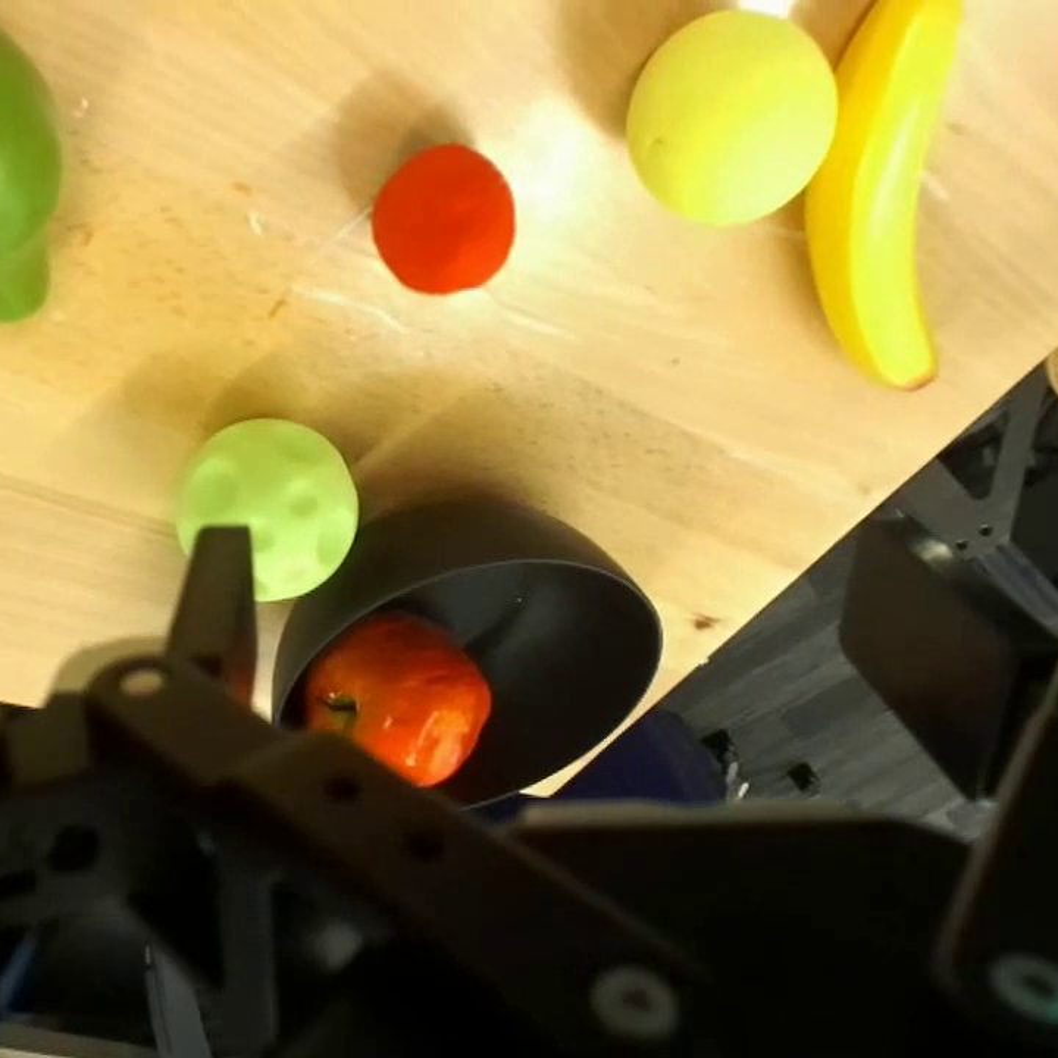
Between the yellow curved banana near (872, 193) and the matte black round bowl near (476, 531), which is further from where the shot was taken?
the matte black round bowl
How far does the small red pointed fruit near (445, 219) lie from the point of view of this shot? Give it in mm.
321 millimetres
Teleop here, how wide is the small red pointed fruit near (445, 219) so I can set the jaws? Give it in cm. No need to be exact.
4 centimetres
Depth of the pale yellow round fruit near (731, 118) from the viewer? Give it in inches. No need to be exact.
12 inches
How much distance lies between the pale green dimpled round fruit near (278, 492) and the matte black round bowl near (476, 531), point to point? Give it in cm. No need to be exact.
9 centimetres
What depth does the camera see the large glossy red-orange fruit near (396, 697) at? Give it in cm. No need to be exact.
45 centimetres
